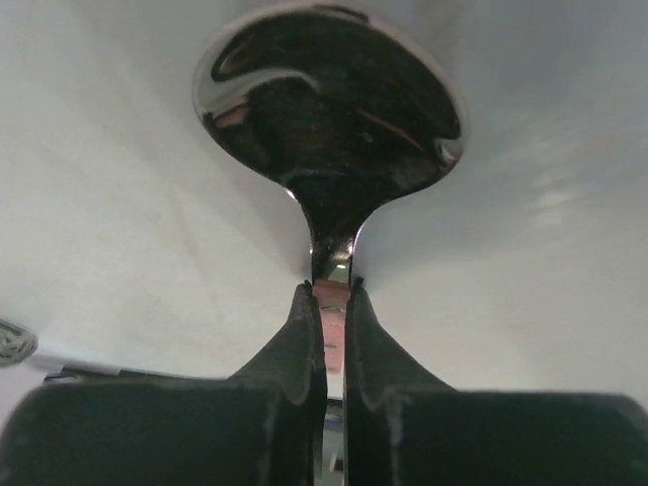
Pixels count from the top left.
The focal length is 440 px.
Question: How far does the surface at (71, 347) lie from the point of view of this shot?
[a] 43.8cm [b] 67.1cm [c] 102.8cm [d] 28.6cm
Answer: [a]

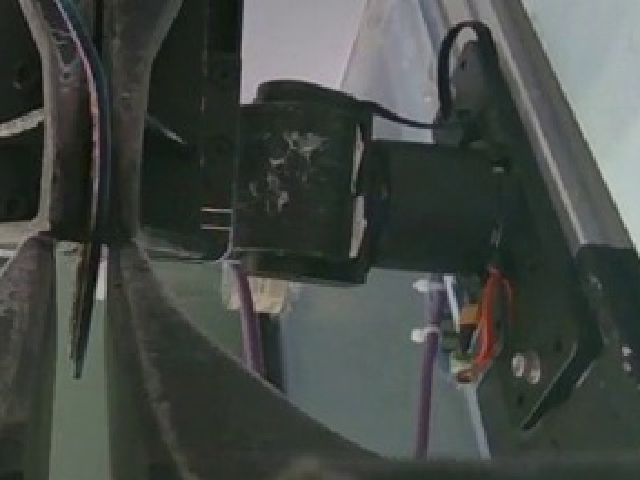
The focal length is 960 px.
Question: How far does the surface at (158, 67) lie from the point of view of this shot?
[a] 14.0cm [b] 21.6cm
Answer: [b]

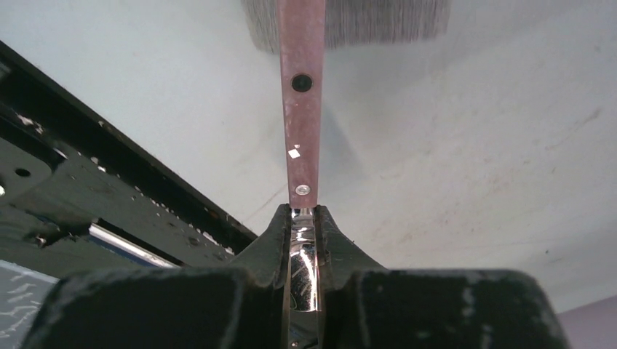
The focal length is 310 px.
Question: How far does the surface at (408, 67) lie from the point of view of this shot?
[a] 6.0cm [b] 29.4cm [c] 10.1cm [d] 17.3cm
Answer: [d]

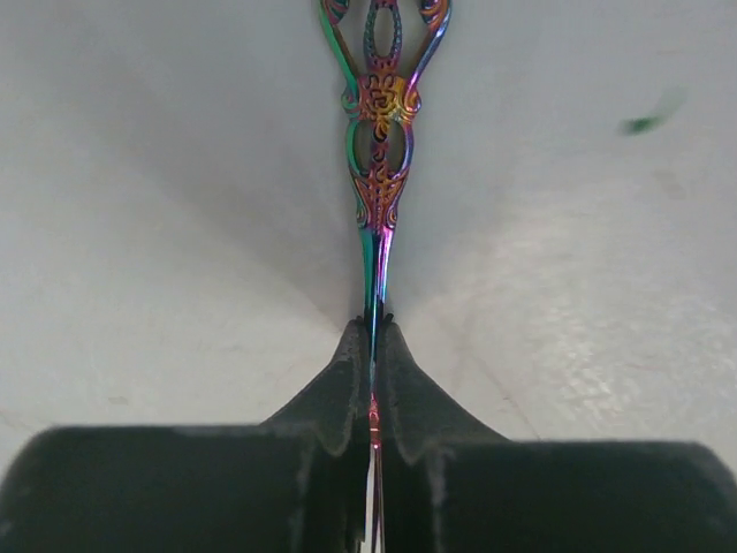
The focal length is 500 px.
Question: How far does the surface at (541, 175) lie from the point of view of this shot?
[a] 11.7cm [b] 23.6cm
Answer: [a]

